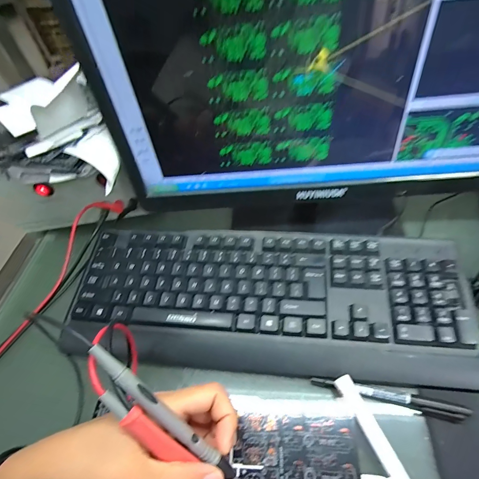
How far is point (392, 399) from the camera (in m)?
0.28
